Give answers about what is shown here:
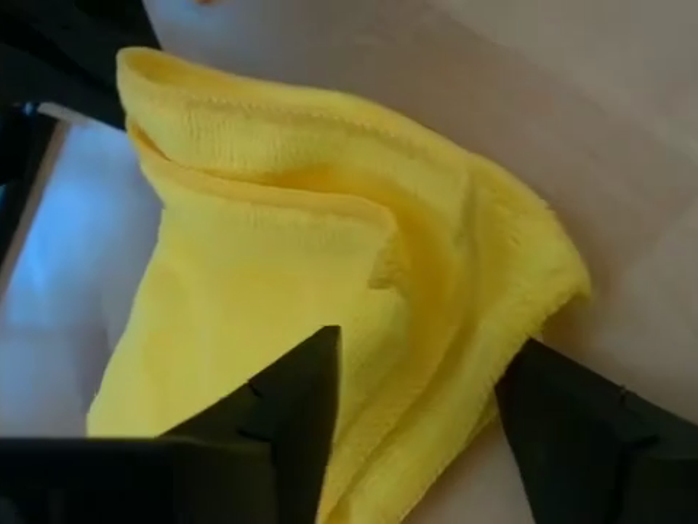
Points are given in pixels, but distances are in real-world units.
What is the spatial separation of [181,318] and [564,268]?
124 mm

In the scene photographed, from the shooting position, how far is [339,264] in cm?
11.6

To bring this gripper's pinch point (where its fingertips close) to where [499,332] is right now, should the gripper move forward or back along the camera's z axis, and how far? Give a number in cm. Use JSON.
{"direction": "back", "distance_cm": 1.9}

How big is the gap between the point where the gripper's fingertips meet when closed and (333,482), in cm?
3.8

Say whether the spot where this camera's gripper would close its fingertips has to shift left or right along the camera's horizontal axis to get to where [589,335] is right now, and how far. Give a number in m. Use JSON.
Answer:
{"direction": "right", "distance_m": 0.027}

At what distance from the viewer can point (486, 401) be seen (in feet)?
0.307

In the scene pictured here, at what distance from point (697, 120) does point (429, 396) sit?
0.072 meters

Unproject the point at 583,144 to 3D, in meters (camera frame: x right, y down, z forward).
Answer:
(0.046, -0.023, 0.088)

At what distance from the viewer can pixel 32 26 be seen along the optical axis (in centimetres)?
15.4

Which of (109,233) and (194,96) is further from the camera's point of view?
(109,233)

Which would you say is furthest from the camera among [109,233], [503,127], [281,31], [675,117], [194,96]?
[109,233]

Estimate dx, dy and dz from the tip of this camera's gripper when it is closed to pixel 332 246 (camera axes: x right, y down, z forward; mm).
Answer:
(-21, -24, 8)

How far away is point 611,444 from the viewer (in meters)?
0.058

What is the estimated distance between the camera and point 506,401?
0.092 m

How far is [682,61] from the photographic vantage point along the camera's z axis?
7.8 centimetres

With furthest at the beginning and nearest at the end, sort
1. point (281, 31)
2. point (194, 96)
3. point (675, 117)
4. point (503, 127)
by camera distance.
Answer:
point (281, 31)
point (194, 96)
point (503, 127)
point (675, 117)

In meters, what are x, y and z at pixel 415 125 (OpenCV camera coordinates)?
(0.015, -0.031, 0.106)

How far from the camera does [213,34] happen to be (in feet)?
0.638

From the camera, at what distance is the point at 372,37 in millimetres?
131

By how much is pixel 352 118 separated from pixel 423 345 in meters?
0.054

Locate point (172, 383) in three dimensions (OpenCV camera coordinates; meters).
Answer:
(-0.059, 0.041, 0.162)

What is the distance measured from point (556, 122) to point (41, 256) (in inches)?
13.03

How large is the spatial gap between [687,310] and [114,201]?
0.248m

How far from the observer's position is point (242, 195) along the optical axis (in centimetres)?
12.9

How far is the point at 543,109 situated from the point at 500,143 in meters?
0.011

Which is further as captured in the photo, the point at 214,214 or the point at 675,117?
the point at 214,214

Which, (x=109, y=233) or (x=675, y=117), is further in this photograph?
(x=109, y=233)
